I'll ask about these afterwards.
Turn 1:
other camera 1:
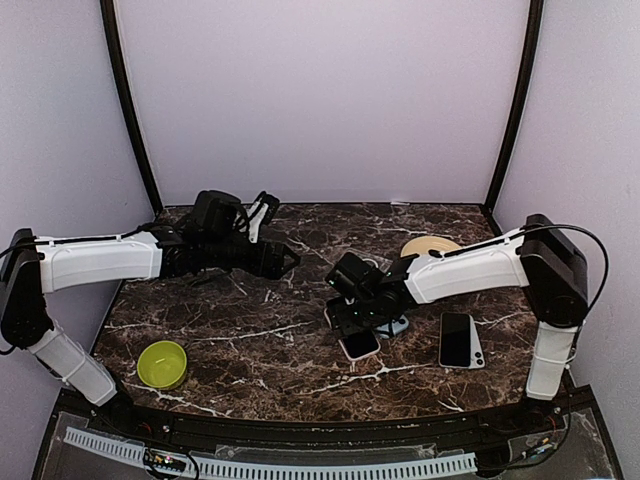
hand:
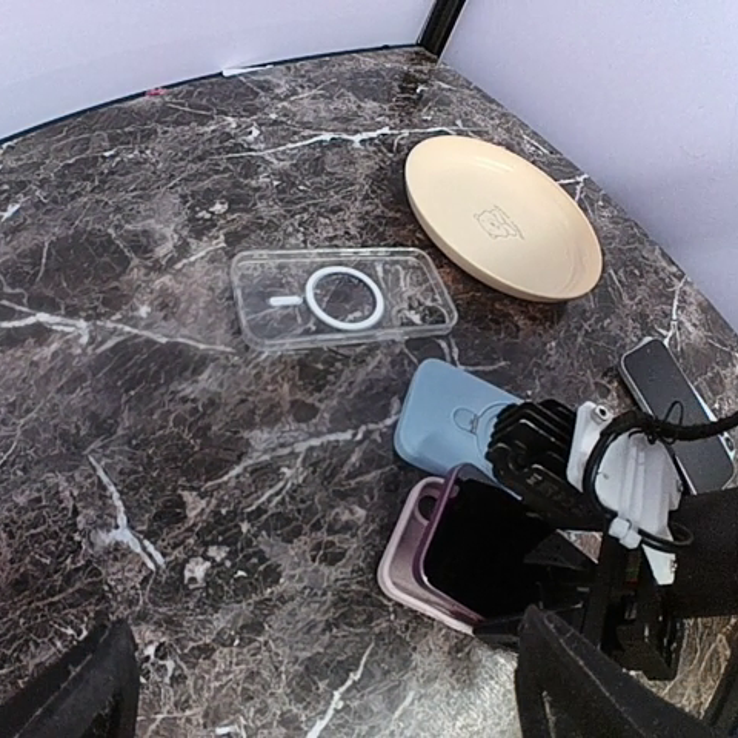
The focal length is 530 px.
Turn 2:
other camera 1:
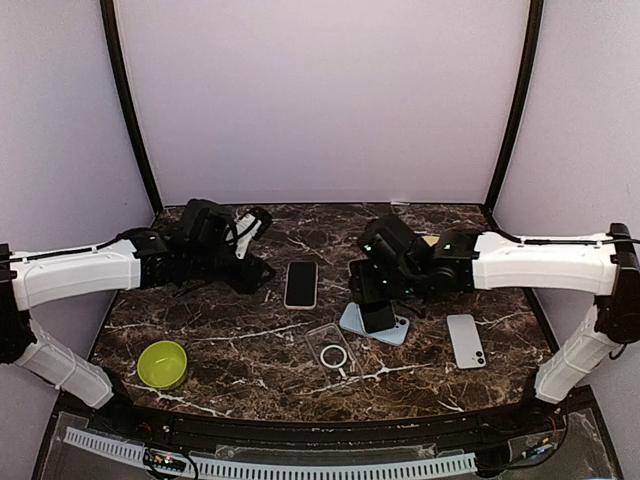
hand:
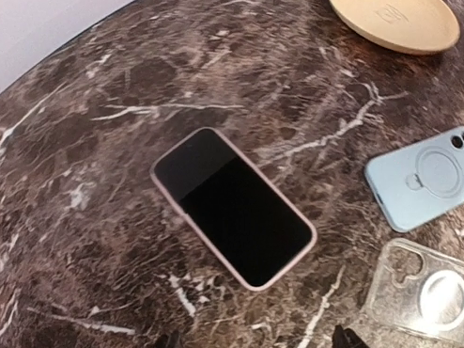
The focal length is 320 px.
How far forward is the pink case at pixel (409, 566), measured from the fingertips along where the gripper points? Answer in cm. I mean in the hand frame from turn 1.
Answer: 13.6 cm
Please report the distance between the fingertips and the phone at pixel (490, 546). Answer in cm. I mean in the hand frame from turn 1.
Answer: 18.9 cm
